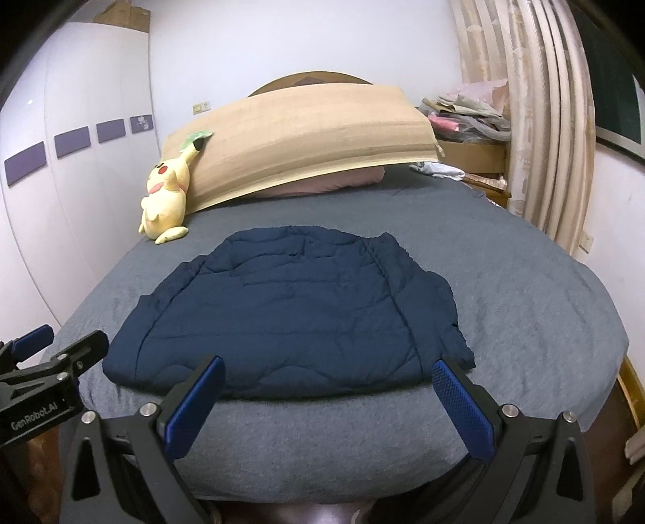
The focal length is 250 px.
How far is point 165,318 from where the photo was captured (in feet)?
0.973

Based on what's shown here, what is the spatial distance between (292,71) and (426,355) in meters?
1.974

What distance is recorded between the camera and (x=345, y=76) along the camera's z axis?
1329 mm

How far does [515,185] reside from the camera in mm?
1083

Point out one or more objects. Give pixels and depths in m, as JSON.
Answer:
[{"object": "tan mat", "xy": [306, 133], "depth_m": 0.692}]

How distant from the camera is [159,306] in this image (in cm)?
32.1

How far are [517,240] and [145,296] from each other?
83.4 centimetres

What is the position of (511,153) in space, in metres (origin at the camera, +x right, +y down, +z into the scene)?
(1.160, -0.792, 1.044)

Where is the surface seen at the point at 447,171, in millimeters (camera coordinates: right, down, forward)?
(596, -535, 1009)

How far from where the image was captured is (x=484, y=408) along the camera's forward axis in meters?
0.064

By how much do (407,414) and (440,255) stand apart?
13.05 inches

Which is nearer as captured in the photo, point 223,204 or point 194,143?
point 194,143

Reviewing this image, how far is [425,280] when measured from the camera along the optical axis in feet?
1.089

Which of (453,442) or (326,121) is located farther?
(326,121)

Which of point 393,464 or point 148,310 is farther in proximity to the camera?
point 148,310

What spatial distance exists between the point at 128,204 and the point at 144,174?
0.313 meters

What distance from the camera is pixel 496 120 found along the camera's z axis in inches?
40.48

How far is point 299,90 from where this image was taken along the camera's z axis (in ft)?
2.519
